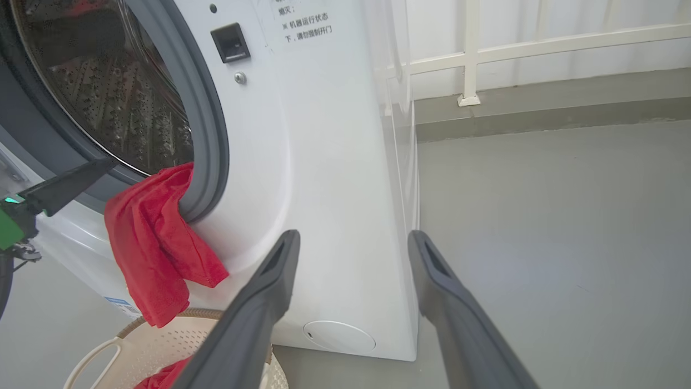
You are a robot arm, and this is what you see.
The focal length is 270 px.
Q1. The notice at (x=303, y=19) is how far from the spot at pixel (x=589, y=70)?
A1. 1128 mm

Q2. The notice at (x=303, y=19) — depth?
A2. 145 mm

Q3. what is distance of the spot at pixel (x=564, y=161) to the camera
A3. 674 mm

Q4. Does the camera see the spot at pixel (x=578, y=326) at a greater distance than the spot at pixel (x=589, y=70)? True or false?
A4. False

Q5. Roughly how much farther back than the spot at pixel (x=313, y=195) is the spot at pixel (x=364, y=358)?
A5. 195 mm

Q6. Distance between the spot at pixel (x=578, y=326) and the spot at pixel (x=435, y=133) please
A6. 635 mm

Q7. Need depth of the spot at pixel (x=435, y=133) from the camera.
A7. 878 mm

